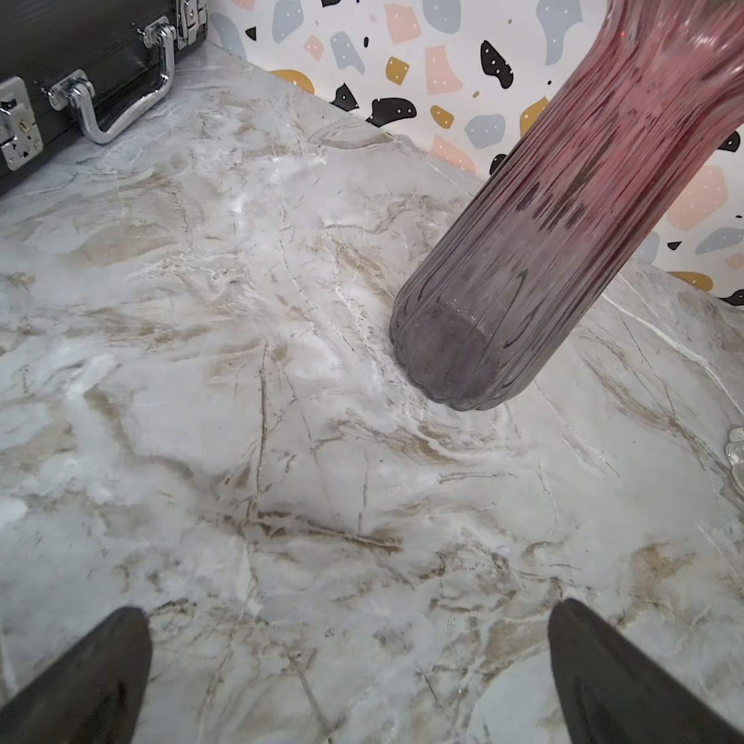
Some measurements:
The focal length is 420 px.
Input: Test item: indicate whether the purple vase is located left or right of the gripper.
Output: right
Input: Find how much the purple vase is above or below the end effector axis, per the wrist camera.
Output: up: 11.4 centimeters
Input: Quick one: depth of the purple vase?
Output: 13.7 centimeters
